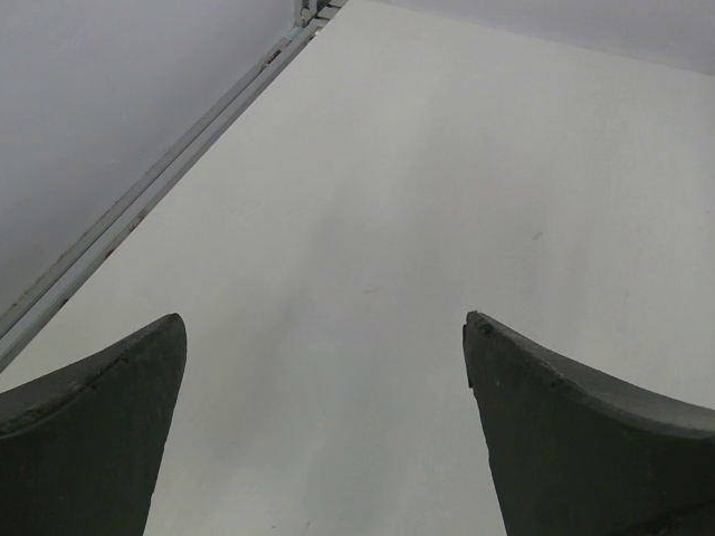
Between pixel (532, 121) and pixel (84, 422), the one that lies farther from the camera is pixel (532, 121).
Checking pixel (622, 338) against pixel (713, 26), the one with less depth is pixel (622, 338).
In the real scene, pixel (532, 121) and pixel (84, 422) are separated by 39.4 centimetres, point to point.
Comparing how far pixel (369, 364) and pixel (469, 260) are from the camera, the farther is pixel (469, 260).
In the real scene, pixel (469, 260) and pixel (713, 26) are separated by 32.6 centimetres, point to point.
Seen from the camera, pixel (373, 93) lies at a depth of 41.1 centimetres.
